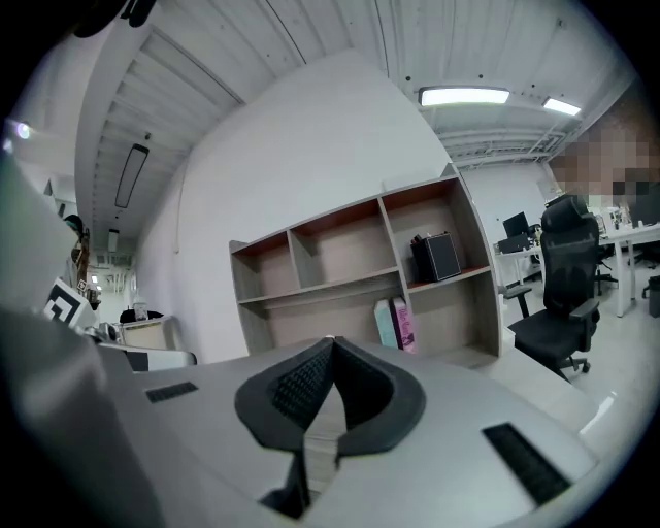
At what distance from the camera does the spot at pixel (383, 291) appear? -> roughly 52.2 centimeters
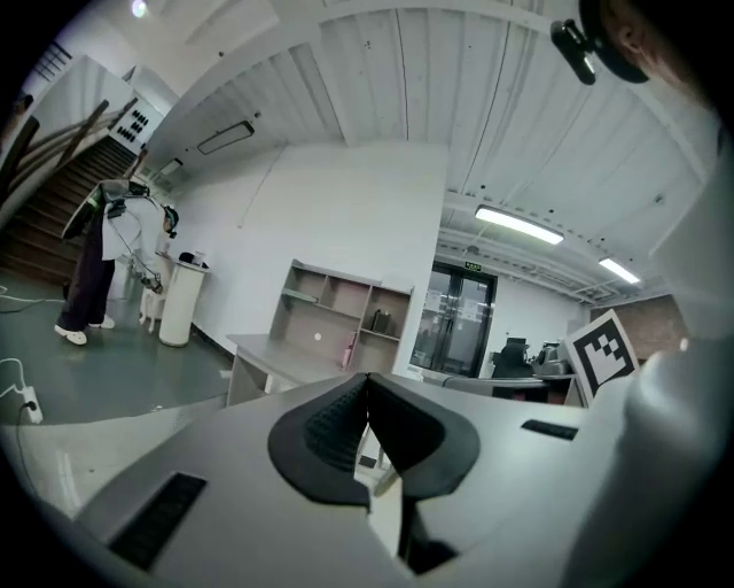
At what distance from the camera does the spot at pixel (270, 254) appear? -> roughly 141.6 centimeters
